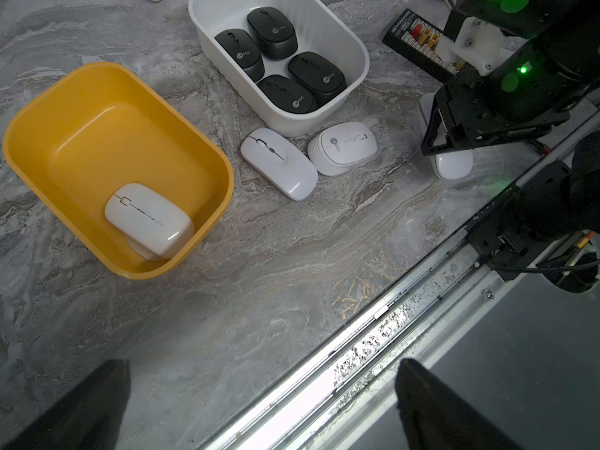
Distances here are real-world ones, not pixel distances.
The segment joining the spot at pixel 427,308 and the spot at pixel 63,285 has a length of 43.6 cm.
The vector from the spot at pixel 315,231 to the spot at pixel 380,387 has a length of 18.1 cm.
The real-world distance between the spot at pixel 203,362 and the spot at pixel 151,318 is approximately 7.5 cm.
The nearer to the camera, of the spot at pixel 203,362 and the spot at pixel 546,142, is the spot at pixel 203,362.
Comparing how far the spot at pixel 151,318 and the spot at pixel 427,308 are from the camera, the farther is the spot at pixel 427,308.
